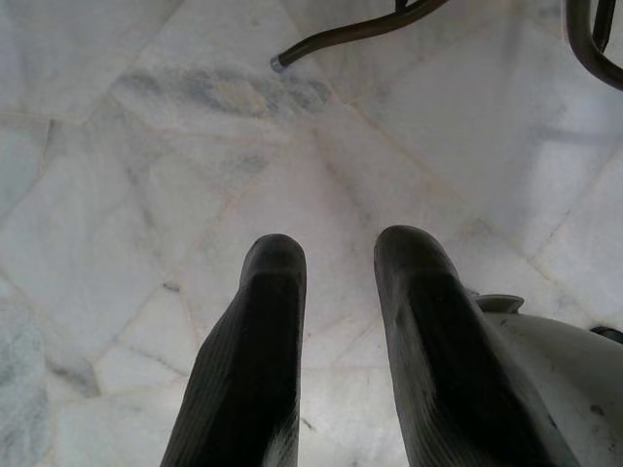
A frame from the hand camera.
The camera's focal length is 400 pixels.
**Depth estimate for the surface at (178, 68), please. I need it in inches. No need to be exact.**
28 in

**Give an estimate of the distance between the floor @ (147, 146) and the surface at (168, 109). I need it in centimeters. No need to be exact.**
8 cm

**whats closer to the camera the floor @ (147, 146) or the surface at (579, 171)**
The surface at (579, 171)

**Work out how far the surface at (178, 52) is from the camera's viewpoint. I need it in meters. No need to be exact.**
0.71 m

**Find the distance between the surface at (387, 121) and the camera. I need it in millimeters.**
643 mm

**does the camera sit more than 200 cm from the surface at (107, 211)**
No

